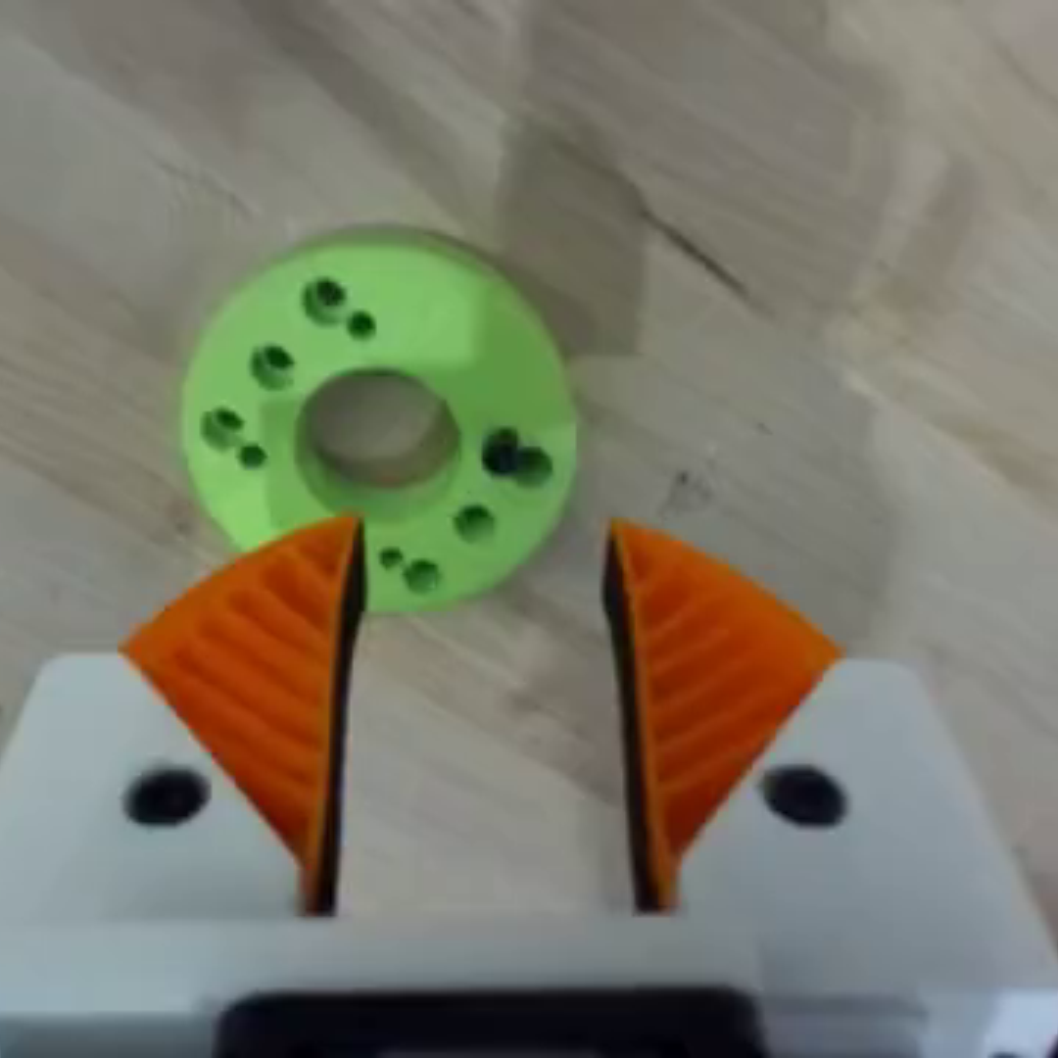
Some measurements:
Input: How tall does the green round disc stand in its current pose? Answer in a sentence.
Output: It's 0.8 inches tall.
